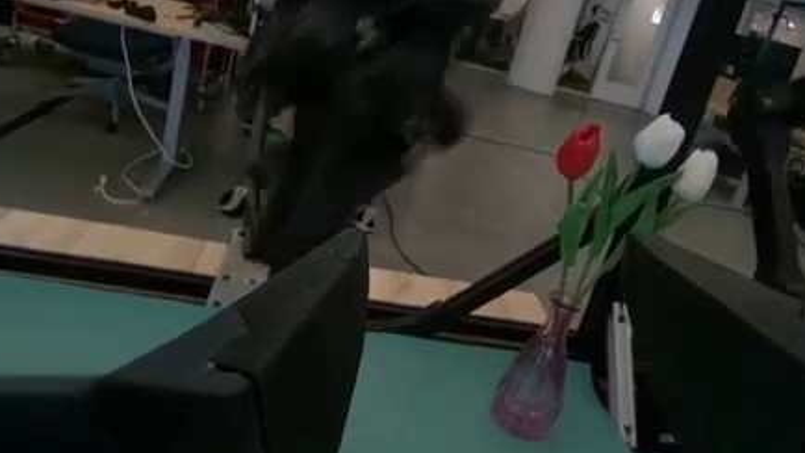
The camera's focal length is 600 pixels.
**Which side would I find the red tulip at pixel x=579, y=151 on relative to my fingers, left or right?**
right

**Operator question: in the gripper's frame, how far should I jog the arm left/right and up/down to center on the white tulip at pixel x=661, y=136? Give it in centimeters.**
right by 17.2; down by 10.4

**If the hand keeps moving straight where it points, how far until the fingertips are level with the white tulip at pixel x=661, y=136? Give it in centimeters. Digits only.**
39.9

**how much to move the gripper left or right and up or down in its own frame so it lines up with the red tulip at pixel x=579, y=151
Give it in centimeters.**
right by 9.4; down by 10.6

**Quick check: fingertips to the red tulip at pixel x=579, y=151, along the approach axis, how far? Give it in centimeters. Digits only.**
36.3

